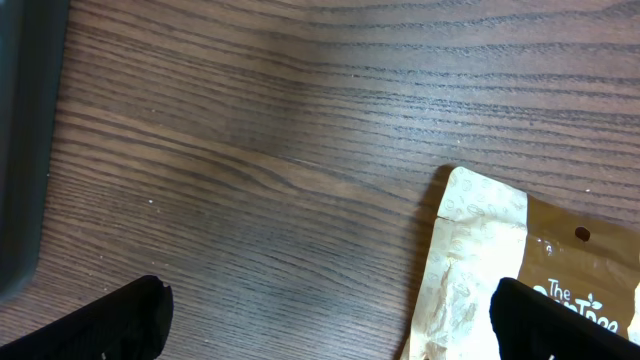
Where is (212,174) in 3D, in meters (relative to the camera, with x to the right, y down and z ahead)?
(-0.059, -0.004, 0.177)

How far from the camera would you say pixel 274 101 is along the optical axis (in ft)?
0.55

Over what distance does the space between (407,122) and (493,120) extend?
4.4 centimetres

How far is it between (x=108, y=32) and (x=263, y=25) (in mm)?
81

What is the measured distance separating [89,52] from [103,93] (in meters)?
0.02

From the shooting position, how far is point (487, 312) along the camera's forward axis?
147 millimetres

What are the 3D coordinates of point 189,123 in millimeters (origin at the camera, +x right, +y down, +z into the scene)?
(-70, -31, 173)

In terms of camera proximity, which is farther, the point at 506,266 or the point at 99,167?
the point at 99,167

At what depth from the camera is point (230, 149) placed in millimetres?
174

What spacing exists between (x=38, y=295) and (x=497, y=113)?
11.22 inches

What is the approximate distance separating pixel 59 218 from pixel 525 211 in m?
0.26

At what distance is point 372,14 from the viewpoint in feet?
0.52

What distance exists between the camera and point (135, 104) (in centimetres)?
17.2

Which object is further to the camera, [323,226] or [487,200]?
[323,226]

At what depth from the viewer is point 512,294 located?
0.09m

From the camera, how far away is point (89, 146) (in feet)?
0.58

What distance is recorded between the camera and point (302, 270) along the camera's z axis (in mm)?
186

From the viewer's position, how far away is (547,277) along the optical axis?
154mm

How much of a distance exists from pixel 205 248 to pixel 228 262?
1.5 centimetres

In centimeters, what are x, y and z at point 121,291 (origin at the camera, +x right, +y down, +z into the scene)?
(-4.9, 2.7, 7.9)
